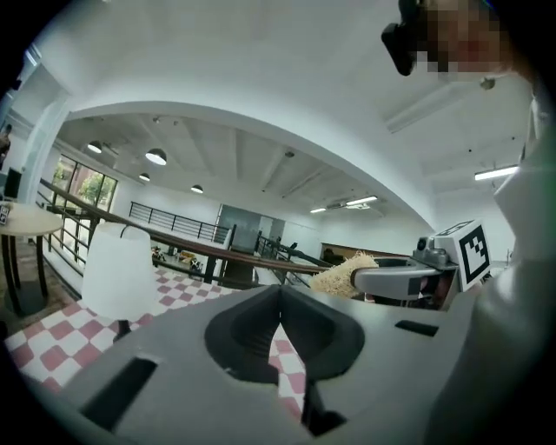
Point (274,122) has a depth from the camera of 106.3cm.
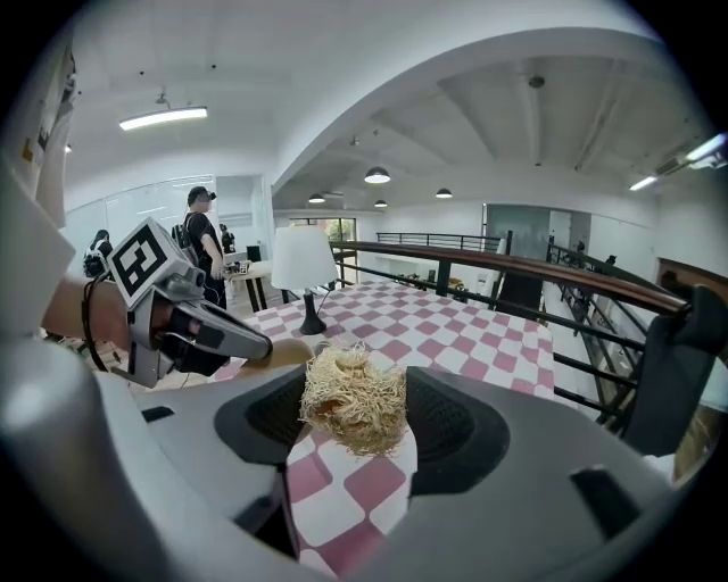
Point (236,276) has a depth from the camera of 147.6cm.
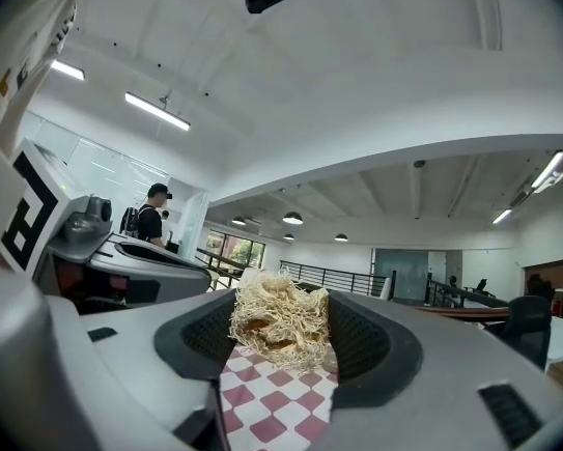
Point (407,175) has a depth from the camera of 329.1cm.
